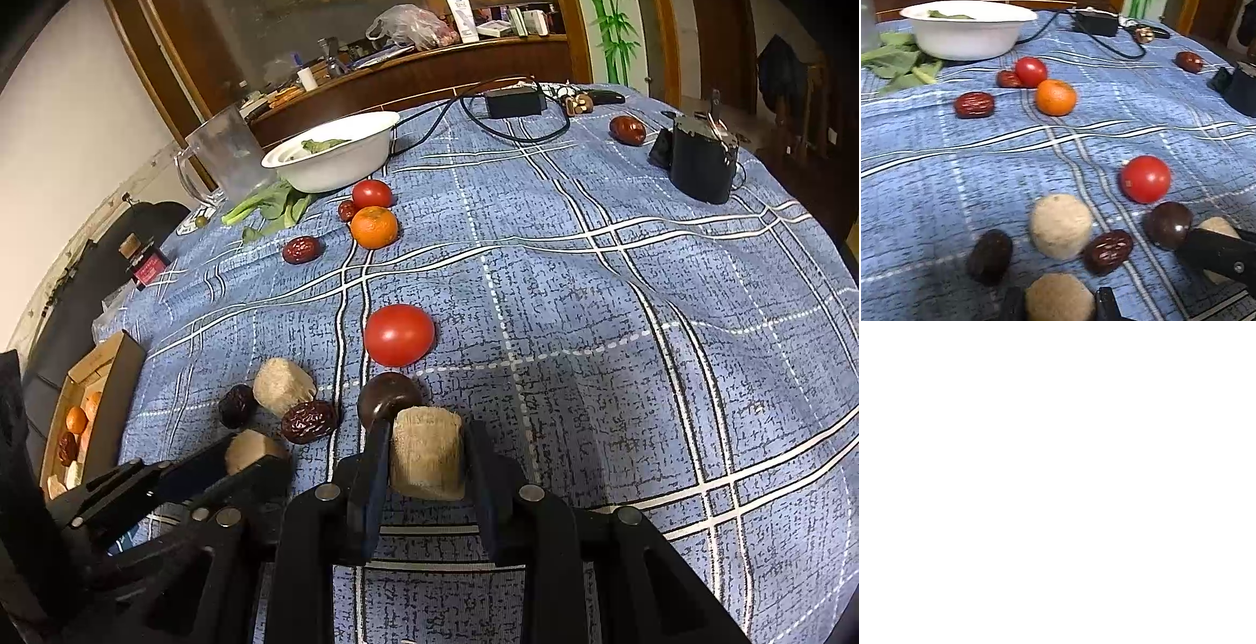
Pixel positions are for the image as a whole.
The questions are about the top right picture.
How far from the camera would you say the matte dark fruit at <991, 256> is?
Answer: about 12.1cm
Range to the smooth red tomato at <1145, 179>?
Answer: about 16.6cm
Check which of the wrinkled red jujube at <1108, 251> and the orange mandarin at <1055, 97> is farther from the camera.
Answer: the orange mandarin
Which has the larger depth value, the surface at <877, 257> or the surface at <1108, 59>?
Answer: the surface at <1108, 59>
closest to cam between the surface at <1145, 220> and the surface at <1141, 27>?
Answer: the surface at <1145, 220>
